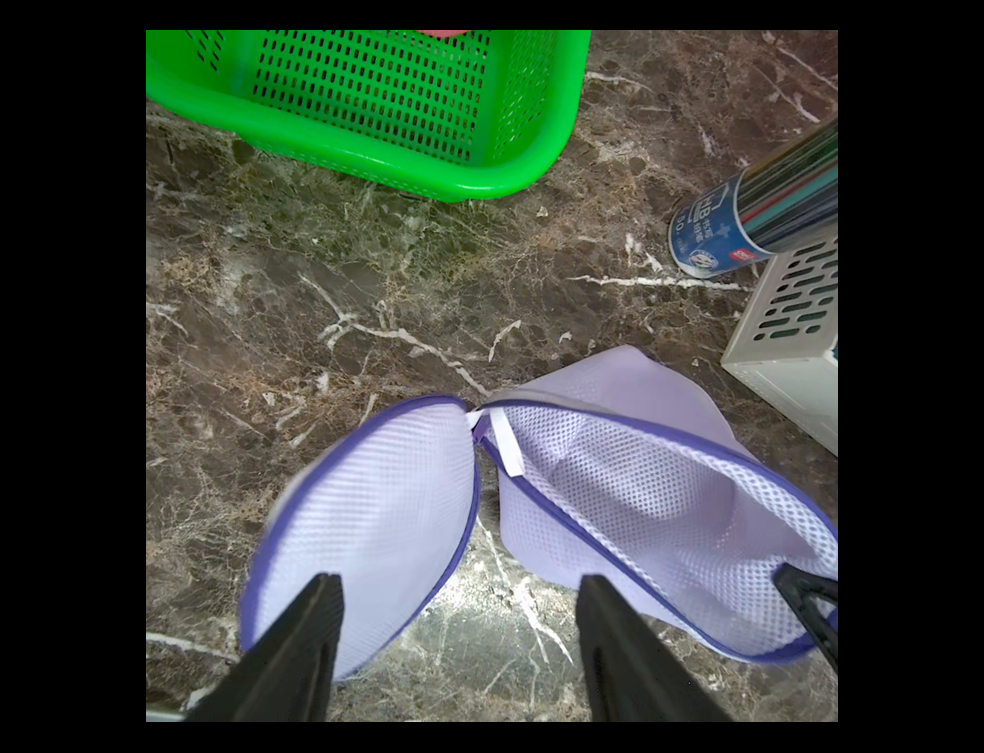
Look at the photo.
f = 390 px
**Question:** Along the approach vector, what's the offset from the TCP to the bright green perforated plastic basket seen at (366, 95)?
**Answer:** 30.2 cm

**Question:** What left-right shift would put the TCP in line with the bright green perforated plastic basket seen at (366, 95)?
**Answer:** left 7.2 cm

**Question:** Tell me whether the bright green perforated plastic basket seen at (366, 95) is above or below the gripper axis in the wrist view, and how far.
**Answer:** up 13.5 cm

